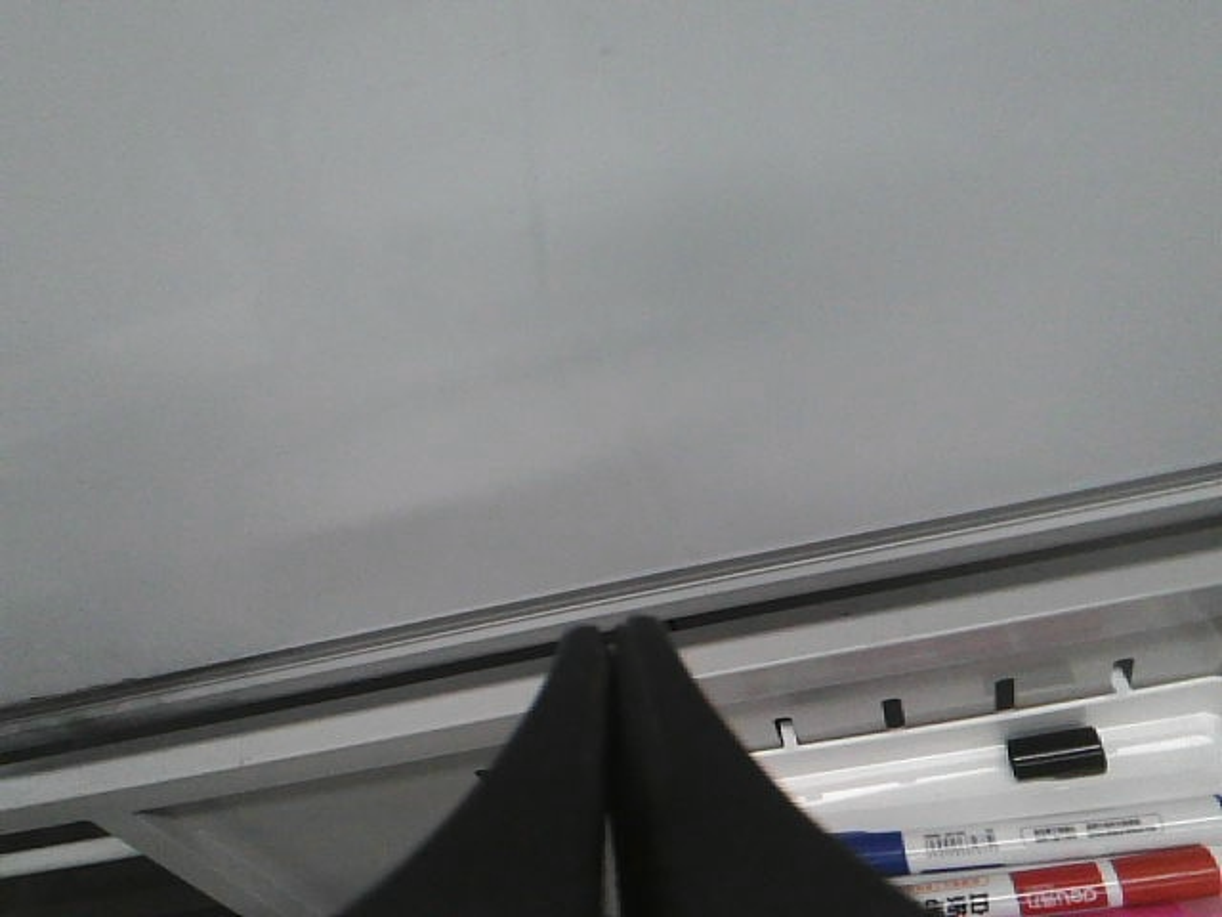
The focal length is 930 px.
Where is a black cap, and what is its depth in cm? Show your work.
Pixel: (1054, 753)
Edges: (1011, 762), (1101, 748)
Size in the image = √((1101 − 1011)² + (762 − 748)²) = 91 px
Real size ≈ 3.1 cm
Depth = focal length × real size / size in the image = 930 × 3.1 / 91 = 31.7 cm
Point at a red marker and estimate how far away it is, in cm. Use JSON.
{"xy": [1091, 883], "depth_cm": 30.6}
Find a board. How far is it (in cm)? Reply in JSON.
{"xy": [575, 289], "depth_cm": 21.3}
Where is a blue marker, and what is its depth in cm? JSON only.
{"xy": [1032, 839], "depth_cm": 32.1}
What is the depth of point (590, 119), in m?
0.19
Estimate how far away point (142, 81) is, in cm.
17.6
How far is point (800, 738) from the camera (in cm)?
37.1
